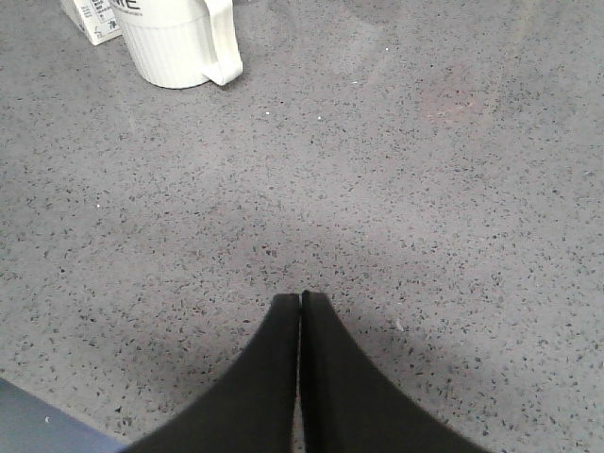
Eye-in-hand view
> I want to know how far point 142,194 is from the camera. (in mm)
Roughly 302mm.
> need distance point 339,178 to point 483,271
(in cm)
Roughly 10cm.
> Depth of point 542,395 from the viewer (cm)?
Roughly 22cm.
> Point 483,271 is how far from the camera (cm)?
Roughly 26cm.
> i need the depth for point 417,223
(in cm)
Roughly 28cm.
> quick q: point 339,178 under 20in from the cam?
Yes.
